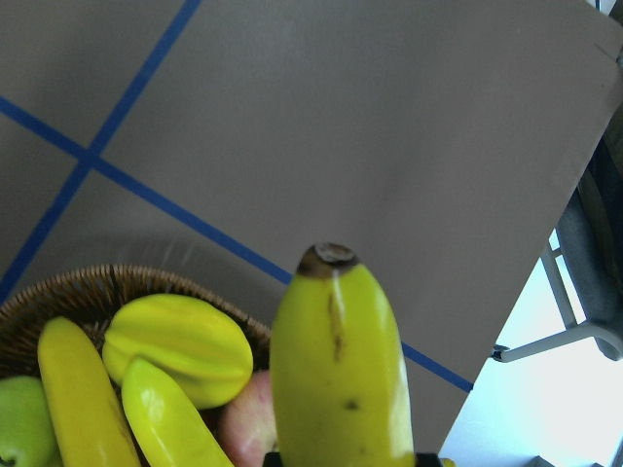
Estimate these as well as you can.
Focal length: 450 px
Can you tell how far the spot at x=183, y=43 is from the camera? 37.6 cm
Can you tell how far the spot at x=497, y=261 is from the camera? 43.0 cm
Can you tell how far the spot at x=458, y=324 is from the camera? 41.9 cm
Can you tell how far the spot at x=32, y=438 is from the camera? 25.2 cm
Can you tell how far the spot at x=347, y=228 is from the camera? 40.0 cm
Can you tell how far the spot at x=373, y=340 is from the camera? 9.2 cm
